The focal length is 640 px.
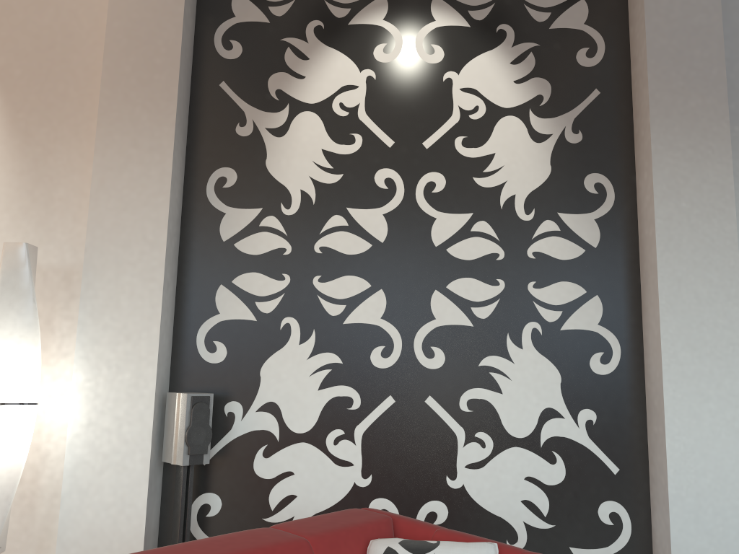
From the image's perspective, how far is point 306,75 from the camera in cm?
350

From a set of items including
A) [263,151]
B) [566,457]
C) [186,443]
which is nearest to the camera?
[186,443]

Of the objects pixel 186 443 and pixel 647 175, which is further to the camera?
pixel 647 175

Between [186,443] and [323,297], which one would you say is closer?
[186,443]

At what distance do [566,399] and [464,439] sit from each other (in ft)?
1.81

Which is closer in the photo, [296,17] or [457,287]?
[457,287]

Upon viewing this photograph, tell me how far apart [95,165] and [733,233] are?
3179mm

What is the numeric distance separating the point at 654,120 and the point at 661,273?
78cm

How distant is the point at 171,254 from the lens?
10.6ft

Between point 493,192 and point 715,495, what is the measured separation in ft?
5.84

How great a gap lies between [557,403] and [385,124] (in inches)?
67.2

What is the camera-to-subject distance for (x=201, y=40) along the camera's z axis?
353 centimetres

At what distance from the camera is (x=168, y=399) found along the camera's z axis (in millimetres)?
3070

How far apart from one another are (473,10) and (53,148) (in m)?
2.41

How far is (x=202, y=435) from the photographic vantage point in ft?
9.74

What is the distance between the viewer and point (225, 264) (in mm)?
3332

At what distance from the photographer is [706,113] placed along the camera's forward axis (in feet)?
10.6

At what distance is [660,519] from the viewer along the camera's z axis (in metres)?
3.02

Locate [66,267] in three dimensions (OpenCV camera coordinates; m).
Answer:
(-1.58, -0.05, 3.33)

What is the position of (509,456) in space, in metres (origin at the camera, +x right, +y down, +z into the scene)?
(0.69, 0.89, 3.17)

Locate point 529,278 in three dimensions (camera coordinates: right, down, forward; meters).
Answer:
(0.83, 0.01, 3.31)

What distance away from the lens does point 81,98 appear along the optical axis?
3.48 metres

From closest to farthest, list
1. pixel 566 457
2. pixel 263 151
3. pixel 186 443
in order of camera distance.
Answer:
pixel 186 443 → pixel 566 457 → pixel 263 151
